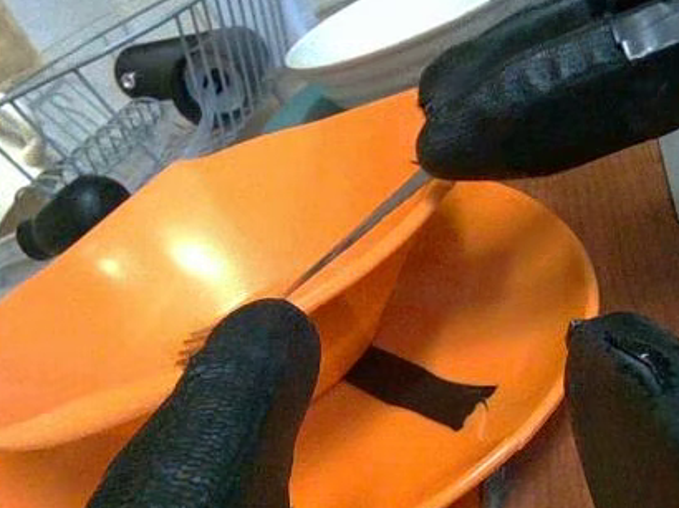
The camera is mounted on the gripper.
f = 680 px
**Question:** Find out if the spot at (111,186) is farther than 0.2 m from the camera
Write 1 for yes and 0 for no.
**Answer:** 1

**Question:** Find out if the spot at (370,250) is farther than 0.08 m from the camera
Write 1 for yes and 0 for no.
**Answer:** 1

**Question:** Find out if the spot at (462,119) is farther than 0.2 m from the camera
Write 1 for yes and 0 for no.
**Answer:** 0

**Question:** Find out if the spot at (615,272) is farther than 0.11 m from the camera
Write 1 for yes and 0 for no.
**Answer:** 1

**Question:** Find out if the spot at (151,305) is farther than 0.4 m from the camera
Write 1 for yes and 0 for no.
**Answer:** 0

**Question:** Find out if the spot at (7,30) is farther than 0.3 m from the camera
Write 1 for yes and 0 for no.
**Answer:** 1

